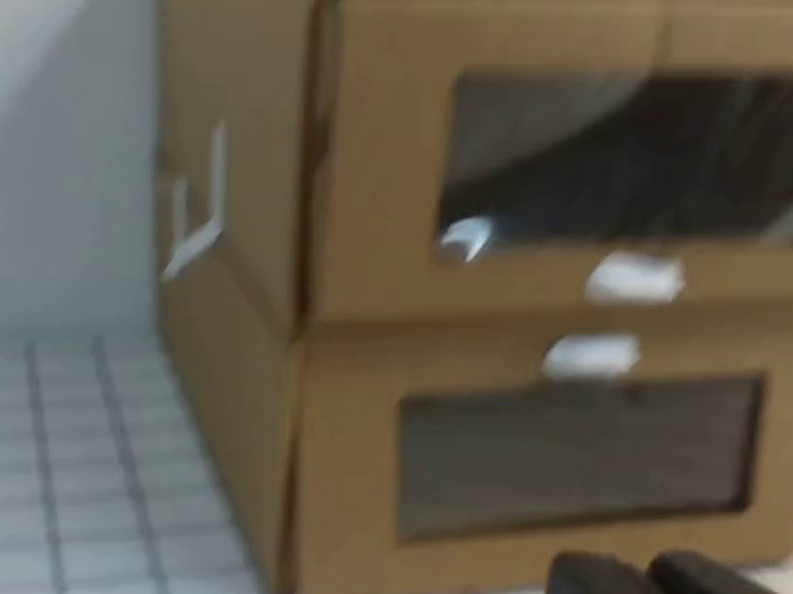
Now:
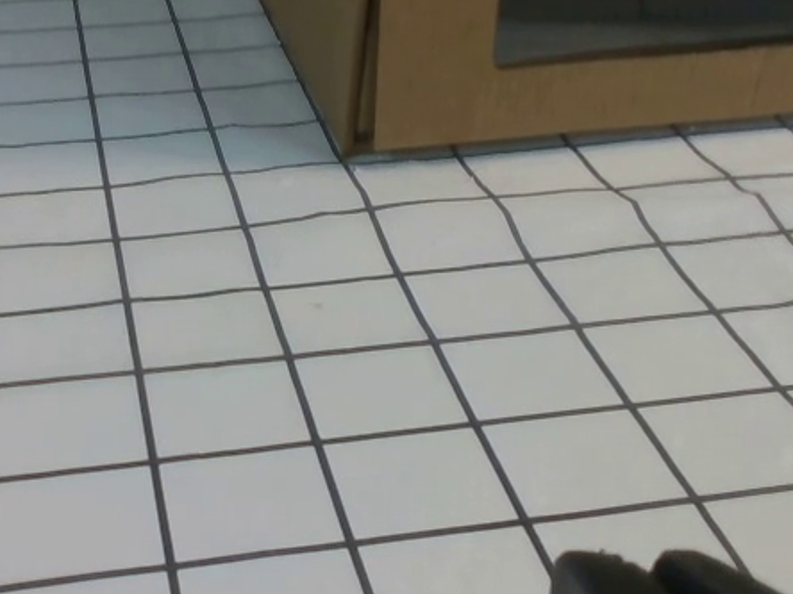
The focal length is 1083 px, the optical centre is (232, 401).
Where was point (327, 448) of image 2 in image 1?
out of view
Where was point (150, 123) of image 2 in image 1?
[105, 569]
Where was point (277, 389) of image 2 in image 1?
out of view
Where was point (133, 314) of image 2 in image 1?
out of view
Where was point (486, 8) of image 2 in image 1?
[388, 497]
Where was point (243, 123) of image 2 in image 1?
[187, 569]
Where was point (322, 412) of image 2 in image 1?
out of view
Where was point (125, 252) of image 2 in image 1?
out of view
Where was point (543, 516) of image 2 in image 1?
out of view
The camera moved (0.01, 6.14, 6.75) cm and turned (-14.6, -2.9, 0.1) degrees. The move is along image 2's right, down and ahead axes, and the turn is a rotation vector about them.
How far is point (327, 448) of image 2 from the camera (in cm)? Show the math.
Same point in image 1: out of view, so can't triangulate
Depth by eye ≈ 30.1 cm
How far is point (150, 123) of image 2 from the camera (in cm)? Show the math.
Same point in image 1: (105, 569)
Lens distortion: small
Without the rotation = (105, 569) rotated by (14.6, 2.9, -0.1) degrees = (161, 291)
Shift in y = 291 - 123 = 168 px
Pixels from centre = 291 - 401 = -110 px
Depth = (focal length × move down - pixels from centre × move ahead) / shift = (1083 × 6.14 - (-110) × 6.75) / 168 = (6649.62 - (-742.5)) / 168 = 7392.12 / 168 = 44.0 cm
